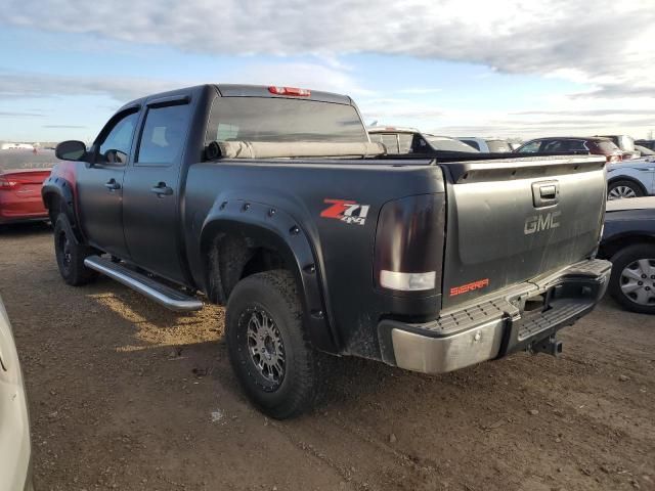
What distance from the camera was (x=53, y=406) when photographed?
3.33 m

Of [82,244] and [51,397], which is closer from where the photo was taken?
[51,397]

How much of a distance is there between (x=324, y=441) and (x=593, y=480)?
53.3 inches

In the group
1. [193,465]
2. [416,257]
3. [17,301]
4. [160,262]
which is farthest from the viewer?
[17,301]

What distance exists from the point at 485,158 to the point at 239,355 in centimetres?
211

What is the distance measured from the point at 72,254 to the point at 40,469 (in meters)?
3.48

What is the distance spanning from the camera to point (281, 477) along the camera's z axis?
2.64m

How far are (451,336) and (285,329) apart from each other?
3.11 feet

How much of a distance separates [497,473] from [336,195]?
1.59m

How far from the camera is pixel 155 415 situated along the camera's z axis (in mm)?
3223

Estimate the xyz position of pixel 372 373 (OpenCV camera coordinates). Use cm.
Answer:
(31, 90, 371)

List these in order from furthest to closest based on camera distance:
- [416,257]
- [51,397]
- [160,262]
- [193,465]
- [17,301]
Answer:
[17,301], [160,262], [51,397], [193,465], [416,257]

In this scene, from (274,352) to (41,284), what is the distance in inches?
170

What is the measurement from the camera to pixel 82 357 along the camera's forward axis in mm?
4066

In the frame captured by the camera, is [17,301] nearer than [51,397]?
No

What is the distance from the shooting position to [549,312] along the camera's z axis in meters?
3.03

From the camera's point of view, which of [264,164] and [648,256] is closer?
[264,164]

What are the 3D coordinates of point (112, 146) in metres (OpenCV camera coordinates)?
(-2.00, -0.92, 4.93)

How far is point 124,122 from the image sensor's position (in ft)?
15.8

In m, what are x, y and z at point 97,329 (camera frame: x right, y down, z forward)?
(-2.02, 0.74, 4.66)

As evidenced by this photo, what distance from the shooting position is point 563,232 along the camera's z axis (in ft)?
10.1

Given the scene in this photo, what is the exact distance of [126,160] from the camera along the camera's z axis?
4.50 metres

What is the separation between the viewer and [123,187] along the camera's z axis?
14.3ft
